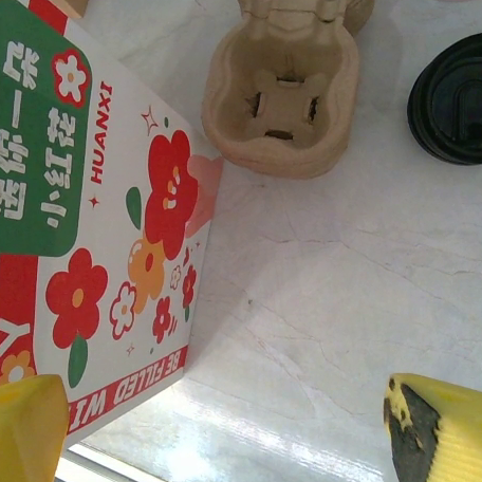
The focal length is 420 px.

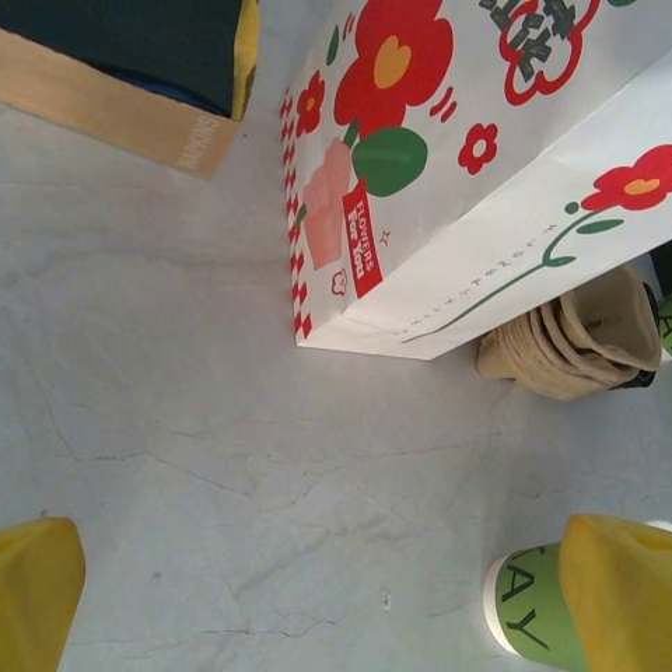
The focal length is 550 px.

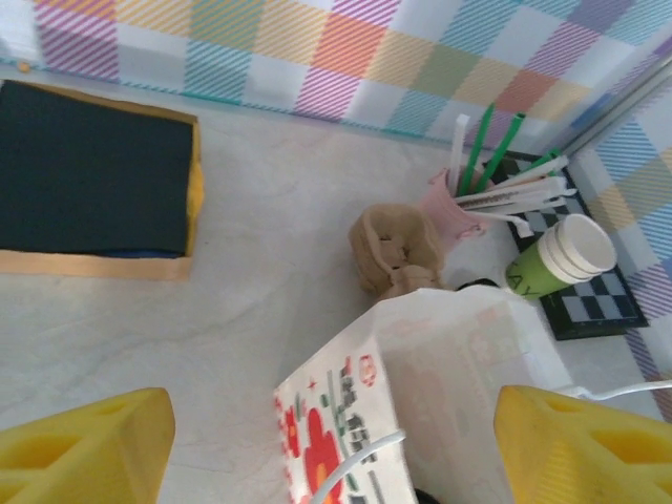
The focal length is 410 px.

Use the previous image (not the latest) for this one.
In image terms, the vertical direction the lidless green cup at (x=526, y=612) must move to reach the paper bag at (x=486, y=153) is up.
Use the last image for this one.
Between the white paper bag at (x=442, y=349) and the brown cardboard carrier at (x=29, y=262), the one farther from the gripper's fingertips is the brown cardboard carrier.
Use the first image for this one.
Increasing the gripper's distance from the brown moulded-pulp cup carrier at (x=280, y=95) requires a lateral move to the left.
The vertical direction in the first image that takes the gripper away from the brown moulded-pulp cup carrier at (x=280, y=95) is down.
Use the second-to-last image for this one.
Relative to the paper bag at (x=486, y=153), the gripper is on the left.
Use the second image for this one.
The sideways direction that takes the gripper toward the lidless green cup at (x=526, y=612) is right.
